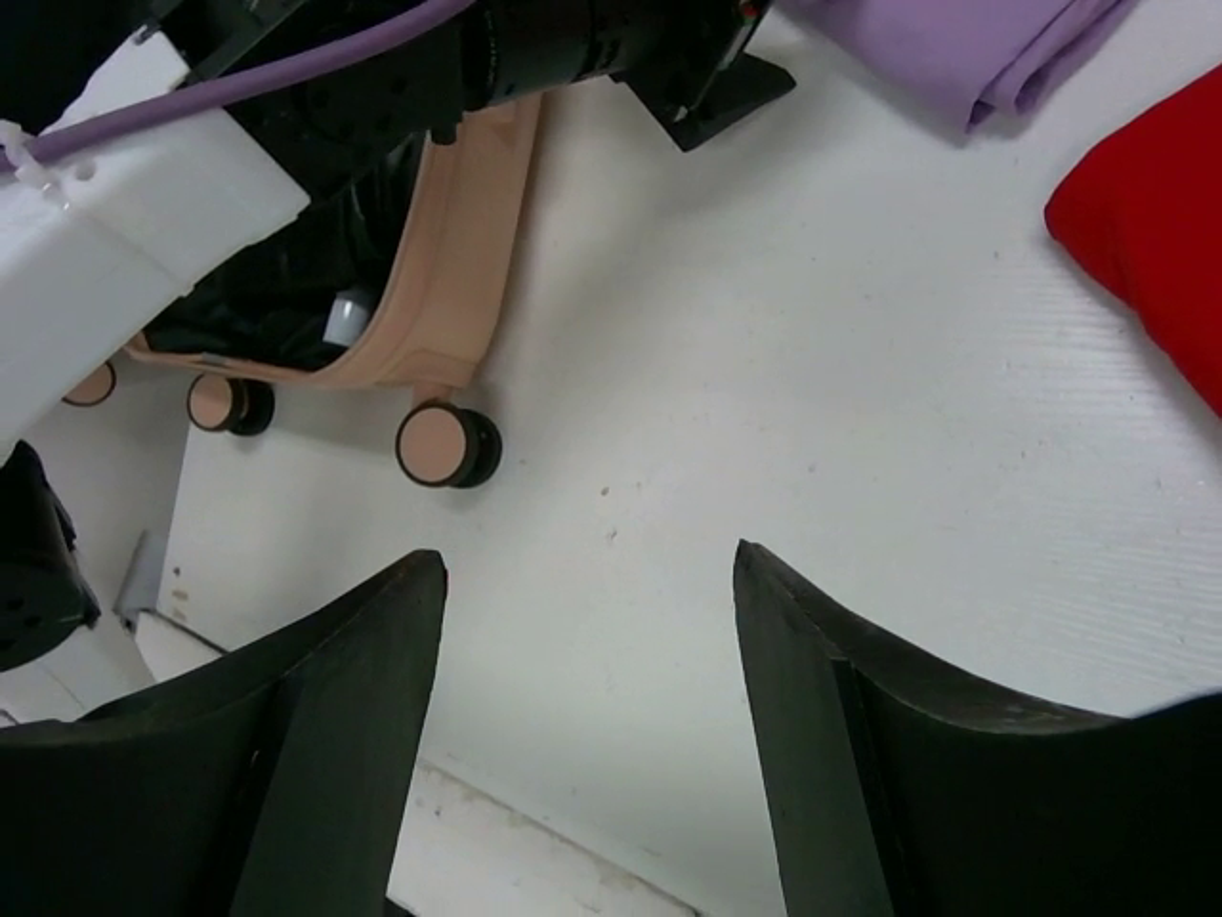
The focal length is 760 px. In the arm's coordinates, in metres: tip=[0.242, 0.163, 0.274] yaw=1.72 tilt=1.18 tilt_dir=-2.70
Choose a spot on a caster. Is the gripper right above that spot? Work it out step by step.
Caster: at (449, 446)
Going straight down, the gripper lands at: (918, 598)
Offset right in the picture ~ -0.257 m
Offset up in the picture ~ 0.100 m
Picture right, in the arm's axes = (cos(yaw), sin(yaw)) = (cos(1.72), sin(1.72)) = (-0.149, 0.989)
Picture up, in the arm's axes = (-sin(yaw), cos(yaw)) = (-0.989, -0.149)
Move = offset right * picture right + offset up * picture up = -0.257 * (-0.149, 0.989) + 0.100 * (-0.989, -0.149) = (-0.061, -0.269) m
Goal = tip + move = (0.242, 0.163) + (-0.061, -0.269) = (0.181, -0.106) m
Distance to move = sqrt((-0.061)**2 + (-0.269)**2) = 0.276 m
Lined up (within 0.02 m)? 0.276 >= 0.02, so no
